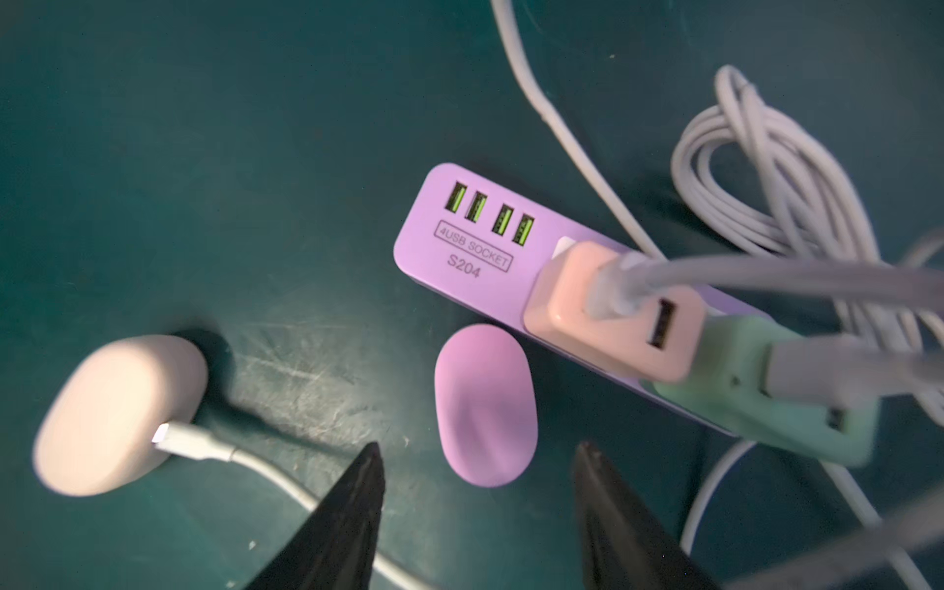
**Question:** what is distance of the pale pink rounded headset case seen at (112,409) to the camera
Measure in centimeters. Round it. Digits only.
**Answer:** 13

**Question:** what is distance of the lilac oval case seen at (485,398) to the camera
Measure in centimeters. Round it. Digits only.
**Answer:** 13

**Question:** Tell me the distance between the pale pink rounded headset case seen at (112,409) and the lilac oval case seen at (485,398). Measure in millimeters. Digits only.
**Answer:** 146

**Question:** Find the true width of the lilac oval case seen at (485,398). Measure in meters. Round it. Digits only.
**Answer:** 0.04

